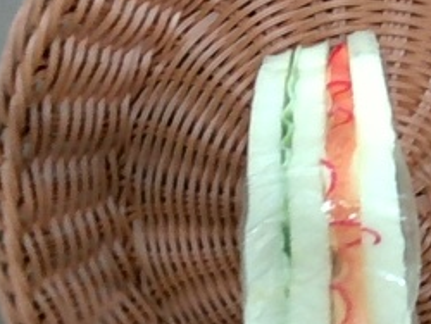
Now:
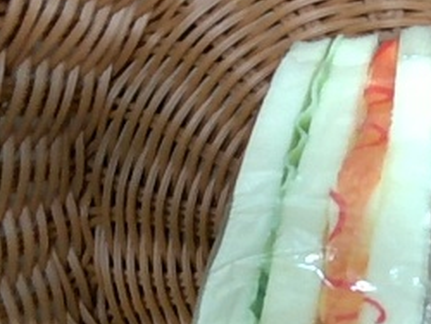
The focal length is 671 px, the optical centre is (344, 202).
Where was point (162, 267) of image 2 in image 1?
[188, 246]
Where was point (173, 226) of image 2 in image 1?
[192, 212]
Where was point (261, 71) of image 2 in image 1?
[243, 82]
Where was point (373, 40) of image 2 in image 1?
[325, 46]
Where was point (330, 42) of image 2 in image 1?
[292, 52]
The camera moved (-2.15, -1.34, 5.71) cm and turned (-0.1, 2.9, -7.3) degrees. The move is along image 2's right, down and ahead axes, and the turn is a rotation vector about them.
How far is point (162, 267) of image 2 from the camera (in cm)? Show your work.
In image 1: (188, 246)
Lens distortion: small
Corrected for the turn = (188, 246) rotated by (0.1, -2.9, 7.3) degrees = (148, 223)
Parallax in y = 223 − 267 = -44 px
Pixels from centre = 223 − 202 = 21 px
Depth = (focal length × move down − pixels from centre × move ahead) ÷ parallax = (671 × (-1.34) − 21 × 5.71) ÷ (-44) = (-899.14 − 119.91) ÷ (-44) = -1019.05 ÷ (-44) = 23.2 cm
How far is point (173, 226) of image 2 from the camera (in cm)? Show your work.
In image 1: (192, 212)
Lens distortion: small
Corrected for the turn = (192, 212) rotated by (0.1, -2.9, 7.3) degrees = (156, 189)
Parallax in y = 189 − 226 = -37 px
Pixels from centre = 189 − 202 = -13 px
Depth = (focal length × move down − pixels from centre × move ahead) ÷ parallax = (671 × (-1.34) − (-13) × 5.71) ÷ (-37) = (-899.14 − (-74.23)) ÷ (-37) = -824.91 ÷ (-37) = 22.3 cm
